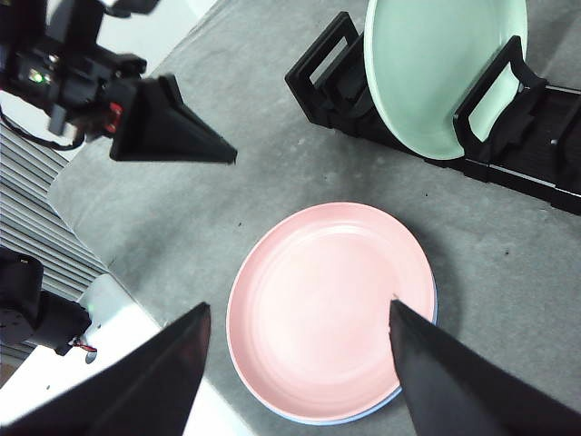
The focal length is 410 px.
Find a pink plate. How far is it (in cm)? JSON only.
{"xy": [315, 286], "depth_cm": 41.1}
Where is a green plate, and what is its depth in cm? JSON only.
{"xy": [428, 47], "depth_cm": 36.9}
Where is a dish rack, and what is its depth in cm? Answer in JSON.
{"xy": [529, 154], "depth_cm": 38.1}
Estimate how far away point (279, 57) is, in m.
0.674
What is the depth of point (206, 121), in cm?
67.5
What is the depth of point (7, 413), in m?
0.529
